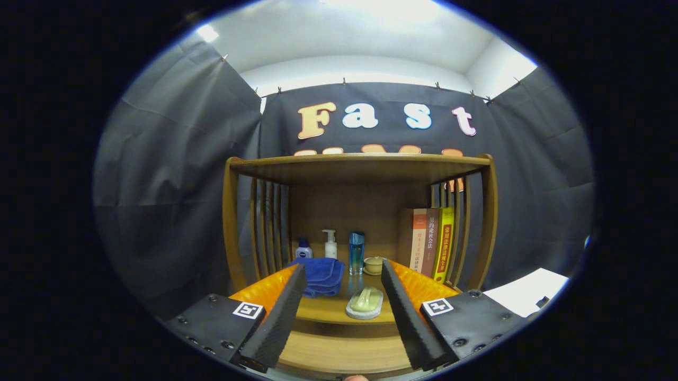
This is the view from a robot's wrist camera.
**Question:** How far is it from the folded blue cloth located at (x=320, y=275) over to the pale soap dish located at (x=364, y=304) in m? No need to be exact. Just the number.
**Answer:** 0.17

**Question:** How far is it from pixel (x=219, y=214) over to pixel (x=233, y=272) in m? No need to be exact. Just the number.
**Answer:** 0.62

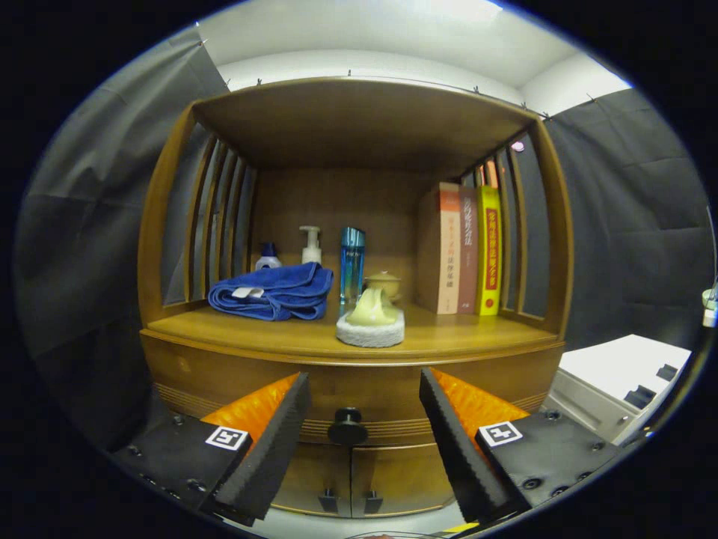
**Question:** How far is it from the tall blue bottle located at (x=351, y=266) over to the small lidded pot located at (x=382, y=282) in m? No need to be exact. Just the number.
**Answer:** 0.08

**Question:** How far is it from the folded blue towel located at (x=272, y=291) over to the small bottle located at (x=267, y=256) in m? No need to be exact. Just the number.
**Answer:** 0.22

